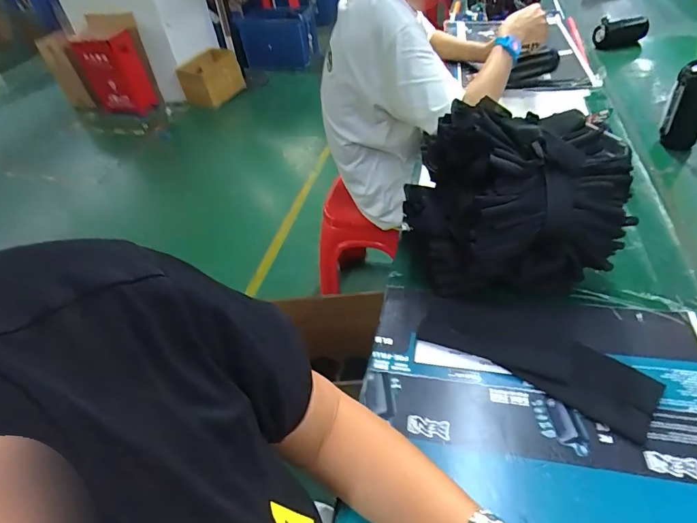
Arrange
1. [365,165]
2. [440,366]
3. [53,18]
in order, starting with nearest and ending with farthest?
[440,366], [365,165], [53,18]

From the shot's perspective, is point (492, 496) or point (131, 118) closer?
point (492, 496)

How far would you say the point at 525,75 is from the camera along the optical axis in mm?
893

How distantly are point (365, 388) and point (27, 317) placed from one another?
357 millimetres

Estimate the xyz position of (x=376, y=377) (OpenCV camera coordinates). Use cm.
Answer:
(3.3, 13.4, 48.5)

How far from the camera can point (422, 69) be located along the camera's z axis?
2.478ft

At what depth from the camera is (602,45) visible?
103.0 centimetres

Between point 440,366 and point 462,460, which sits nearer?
point 462,460

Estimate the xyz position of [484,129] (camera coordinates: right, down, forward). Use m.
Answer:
(0.149, -0.144, 0.453)

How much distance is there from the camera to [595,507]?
14.35 inches

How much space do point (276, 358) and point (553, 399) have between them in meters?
0.315

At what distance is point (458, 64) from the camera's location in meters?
1.033

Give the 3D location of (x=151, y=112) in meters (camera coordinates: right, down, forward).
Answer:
(-1.003, -0.761, 2.187)

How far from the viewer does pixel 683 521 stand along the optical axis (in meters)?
0.348

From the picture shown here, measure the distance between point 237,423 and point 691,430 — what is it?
43.1cm

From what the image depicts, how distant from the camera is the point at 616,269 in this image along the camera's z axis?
0.546 meters

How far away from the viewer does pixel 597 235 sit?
0.446 m

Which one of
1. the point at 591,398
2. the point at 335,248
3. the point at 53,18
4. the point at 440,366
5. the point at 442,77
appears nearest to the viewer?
the point at 591,398

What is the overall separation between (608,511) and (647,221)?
422mm

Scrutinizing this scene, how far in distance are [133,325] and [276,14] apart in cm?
249.7

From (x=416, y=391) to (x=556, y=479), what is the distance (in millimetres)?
154

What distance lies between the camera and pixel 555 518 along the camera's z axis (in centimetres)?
36.3

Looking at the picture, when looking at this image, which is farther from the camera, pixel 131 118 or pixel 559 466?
pixel 131 118
